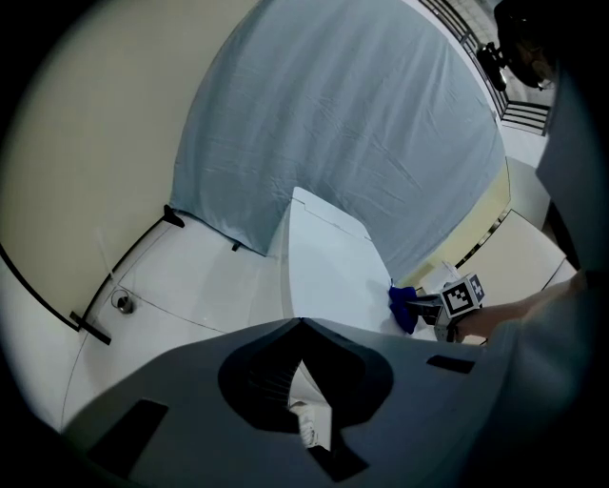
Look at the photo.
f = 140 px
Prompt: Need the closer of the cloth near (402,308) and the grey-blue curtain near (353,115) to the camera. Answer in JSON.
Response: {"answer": "cloth"}

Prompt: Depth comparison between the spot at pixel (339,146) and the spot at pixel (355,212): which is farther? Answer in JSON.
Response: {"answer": "spot at pixel (355,212)"}

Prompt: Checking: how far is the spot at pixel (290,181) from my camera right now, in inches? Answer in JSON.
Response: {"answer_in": 26.3}

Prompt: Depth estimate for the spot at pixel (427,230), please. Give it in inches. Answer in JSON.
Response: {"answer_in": 31.1}

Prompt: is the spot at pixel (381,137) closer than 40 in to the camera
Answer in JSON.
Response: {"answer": true}

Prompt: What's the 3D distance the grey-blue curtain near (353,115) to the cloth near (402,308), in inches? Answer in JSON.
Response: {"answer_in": 30.7}

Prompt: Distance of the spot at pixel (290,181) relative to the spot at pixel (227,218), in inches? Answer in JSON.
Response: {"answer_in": 16.4}

